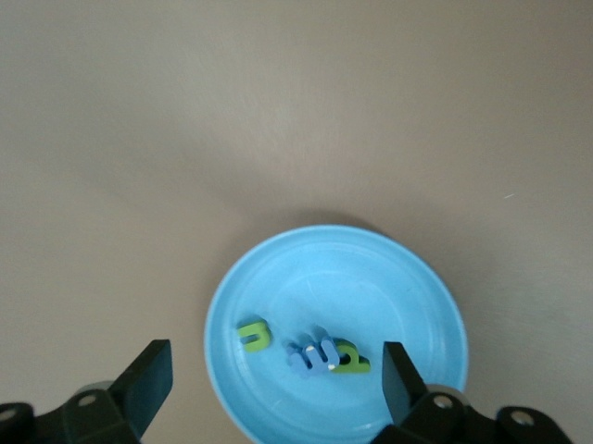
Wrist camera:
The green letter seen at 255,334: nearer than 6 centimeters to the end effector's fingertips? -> No.
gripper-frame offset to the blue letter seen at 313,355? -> 2.1 centimeters to the right / 5.1 centimeters down / 11.5 centimeters forward.
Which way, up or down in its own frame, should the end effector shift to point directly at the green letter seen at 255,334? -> Down.
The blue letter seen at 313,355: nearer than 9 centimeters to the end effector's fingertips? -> No.
